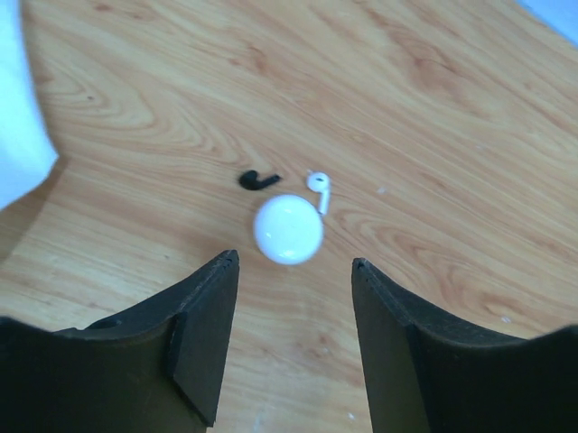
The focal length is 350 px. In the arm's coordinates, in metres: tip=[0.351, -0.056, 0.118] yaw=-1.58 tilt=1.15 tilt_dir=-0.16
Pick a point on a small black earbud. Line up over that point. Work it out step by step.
Small black earbud: at (249, 180)
Spot straight below the gripper: (244, 281)
Offset right in the picture ≈ -0.003 m
Offset up in the picture ≈ 0.068 m
Picture right, in the arm's axes = (cos(yaw), sin(yaw)) = (cos(-1.58), sin(-1.58)) = (-0.009, -1.000)
Picture up, in the arm's axes = (-sin(yaw), cos(yaw)) = (1.000, -0.009)
Move = offset right * picture right + offset up * picture up = -0.003 * (-0.009, -1.000) + 0.068 * (1.000, -0.009) = (0.068, 0.002) m
New position = tip + move = (0.351, -0.056) + (0.068, 0.002) = (0.419, -0.054) m
Distance to move = sqrt(0.068^2 + 0.002^2) = 0.068 m
Lined up to begin with (within 0.02 m)? 0.068 >= 0.02, so no
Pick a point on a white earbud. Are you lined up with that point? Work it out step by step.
White earbud: at (318, 180)
Spot straight below the gripper: (244, 281)
Offset right in the picture ≈ 0.050 m
Offset up in the picture ≈ 0.077 m
Picture right, in the arm's axes = (cos(yaw), sin(yaw)) = (cos(-1.58), sin(-1.58)) = (-0.009, -1.000)
Picture up, in the arm's axes = (-sin(yaw), cos(yaw)) = (1.000, -0.009)
Move = offset right * picture right + offset up * picture up = 0.050 * (-0.009, -1.000) + 0.077 * (1.000, -0.009) = (0.077, -0.051) m
New position = tip + move = (0.351, -0.056) + (0.077, -0.051) = (0.428, -0.107) m
Distance to move = sqrt(0.077^2 + (-0.051)^2) = 0.092 m
Lined up (within 0.02 m)? 0.092 >= 0.02, so no
